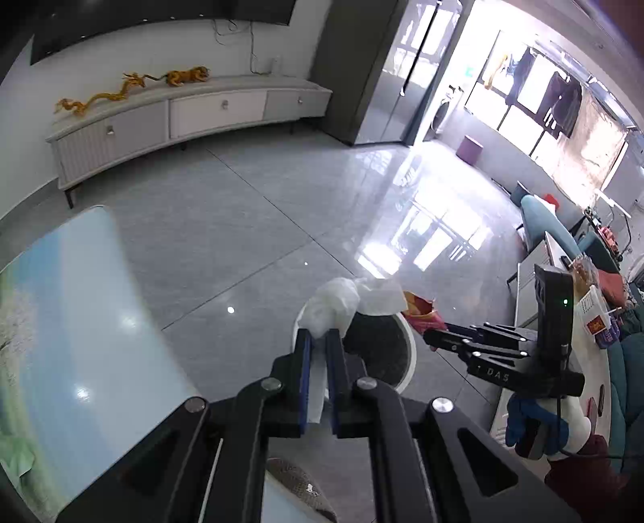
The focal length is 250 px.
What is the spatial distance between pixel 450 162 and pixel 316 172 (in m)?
2.111

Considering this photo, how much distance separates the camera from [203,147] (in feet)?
4.031

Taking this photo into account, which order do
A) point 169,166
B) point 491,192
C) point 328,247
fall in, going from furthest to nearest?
point 491,192, point 169,166, point 328,247

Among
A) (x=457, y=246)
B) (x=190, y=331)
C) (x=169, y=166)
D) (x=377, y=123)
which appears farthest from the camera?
(x=377, y=123)

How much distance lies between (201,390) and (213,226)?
23.68 inches

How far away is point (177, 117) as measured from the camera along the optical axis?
0.908m

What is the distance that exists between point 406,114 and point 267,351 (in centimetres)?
226.2

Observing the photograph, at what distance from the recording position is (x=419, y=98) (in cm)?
176.7

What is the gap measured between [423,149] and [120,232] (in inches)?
113.01

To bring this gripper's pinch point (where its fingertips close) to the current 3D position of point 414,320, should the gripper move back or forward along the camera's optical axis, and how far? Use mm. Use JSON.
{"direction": "forward", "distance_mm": 112}

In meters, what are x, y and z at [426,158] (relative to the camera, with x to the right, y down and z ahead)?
(1.111, -1.169, 2.198)

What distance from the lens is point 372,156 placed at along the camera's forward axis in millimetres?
1731

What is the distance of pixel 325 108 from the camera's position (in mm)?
1604

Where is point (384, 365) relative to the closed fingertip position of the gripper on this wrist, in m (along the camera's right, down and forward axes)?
(0.147, 0.176, 0.381)

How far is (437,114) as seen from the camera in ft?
7.751

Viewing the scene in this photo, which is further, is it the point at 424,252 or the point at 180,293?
the point at 424,252

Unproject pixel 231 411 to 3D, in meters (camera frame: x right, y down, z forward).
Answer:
(-0.027, 0.044, 0.065)

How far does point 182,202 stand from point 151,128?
1.520ft

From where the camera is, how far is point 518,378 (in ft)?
0.422

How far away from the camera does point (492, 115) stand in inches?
95.81

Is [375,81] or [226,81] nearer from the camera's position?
[226,81]

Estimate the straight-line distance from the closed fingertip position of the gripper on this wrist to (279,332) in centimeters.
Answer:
58.9

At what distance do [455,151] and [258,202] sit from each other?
3507 mm

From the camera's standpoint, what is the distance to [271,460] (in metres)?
0.436

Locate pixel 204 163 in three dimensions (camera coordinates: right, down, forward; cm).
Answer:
(-60.8, -57.4, 112.8)

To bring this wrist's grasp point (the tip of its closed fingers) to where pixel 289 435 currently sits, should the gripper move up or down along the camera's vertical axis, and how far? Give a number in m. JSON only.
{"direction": "down", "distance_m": 0.019}

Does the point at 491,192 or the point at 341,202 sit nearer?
the point at 341,202
